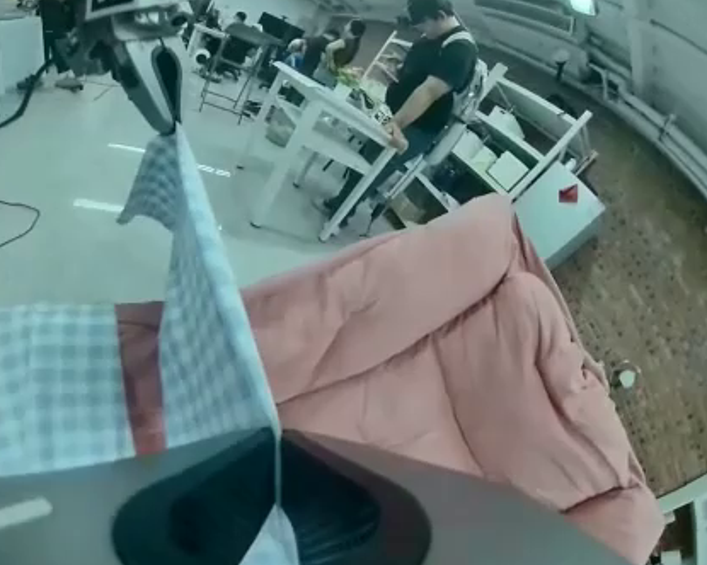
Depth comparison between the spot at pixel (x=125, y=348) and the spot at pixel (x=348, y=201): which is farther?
The spot at pixel (x=348, y=201).
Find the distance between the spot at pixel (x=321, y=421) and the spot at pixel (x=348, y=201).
55.3 inches.
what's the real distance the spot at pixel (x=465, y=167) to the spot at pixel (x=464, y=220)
104.3 inches.
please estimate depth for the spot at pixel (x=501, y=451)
12.9 inches.
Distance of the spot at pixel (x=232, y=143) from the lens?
77.0 inches.
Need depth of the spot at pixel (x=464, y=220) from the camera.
15.2 inches.
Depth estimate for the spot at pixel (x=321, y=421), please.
14.8 inches.
